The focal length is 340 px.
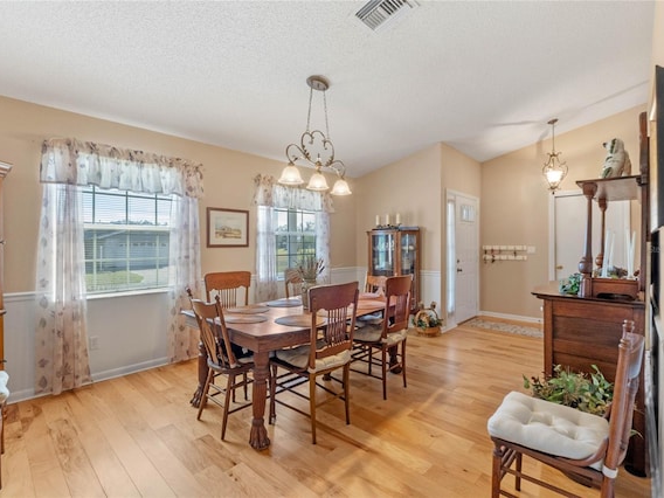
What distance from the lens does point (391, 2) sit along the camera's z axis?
7.16 feet

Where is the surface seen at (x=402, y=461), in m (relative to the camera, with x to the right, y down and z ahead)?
(0.43, 1.30, 2.11)

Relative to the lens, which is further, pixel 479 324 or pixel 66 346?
pixel 479 324

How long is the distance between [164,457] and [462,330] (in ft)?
14.3

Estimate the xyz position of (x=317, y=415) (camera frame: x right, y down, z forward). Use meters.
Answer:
(-0.12, 1.29, 2.63)

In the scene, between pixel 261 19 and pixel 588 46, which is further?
pixel 588 46

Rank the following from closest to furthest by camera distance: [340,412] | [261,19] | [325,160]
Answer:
[261,19] < [340,412] < [325,160]

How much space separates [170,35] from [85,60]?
0.71 meters

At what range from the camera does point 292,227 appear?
5.11m

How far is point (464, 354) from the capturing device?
410 cm

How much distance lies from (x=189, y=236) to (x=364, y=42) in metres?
2.57

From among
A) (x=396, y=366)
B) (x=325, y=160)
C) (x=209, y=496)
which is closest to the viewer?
(x=209, y=496)

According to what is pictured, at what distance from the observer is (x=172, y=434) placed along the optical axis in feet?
7.65

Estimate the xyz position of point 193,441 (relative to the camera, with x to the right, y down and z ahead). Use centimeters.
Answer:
(-94, 130, 225)

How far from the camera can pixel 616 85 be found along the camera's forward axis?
12.8ft

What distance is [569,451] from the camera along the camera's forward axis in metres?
1.45

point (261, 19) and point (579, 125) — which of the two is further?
point (579, 125)

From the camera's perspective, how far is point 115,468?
198 cm

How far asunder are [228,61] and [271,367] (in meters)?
2.43

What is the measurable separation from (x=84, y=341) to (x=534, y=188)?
6.43 meters

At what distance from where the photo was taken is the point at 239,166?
4.30 meters

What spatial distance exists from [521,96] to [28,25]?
4.25m

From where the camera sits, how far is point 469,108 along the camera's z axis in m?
3.84
